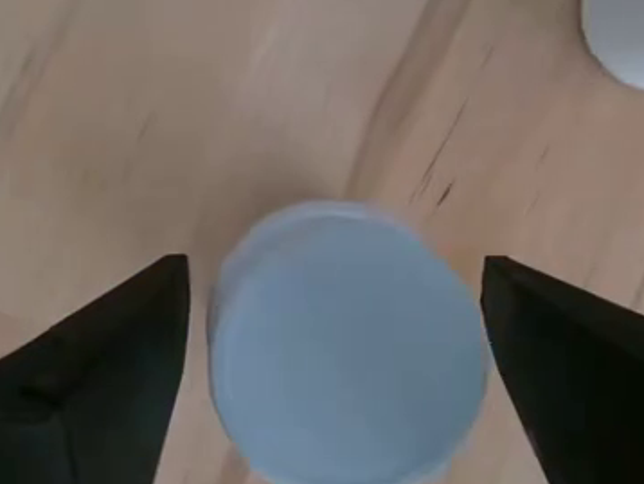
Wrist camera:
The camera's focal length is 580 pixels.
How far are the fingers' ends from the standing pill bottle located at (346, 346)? I'd put it at 2.0 centimeters.
